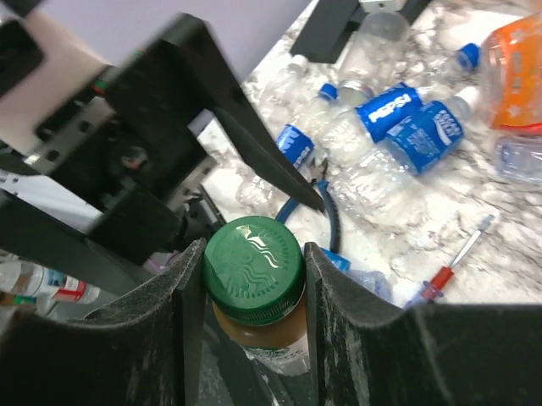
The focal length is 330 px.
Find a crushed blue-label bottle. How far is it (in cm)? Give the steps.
Pixel: (432, 133)
Endpoints: (405, 153), (452, 114)
Size in the image = sqrt((452 - 405)**2 + (153 - 114)**2) = 61 px
Actual size ~ 6.9 cm
Distance from the camera = focal length * actual size / size in the image = 330 * 6.9 / 61 = 37.3 cm
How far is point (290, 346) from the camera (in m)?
0.141
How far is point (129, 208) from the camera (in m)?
0.191
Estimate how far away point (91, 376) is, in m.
0.055
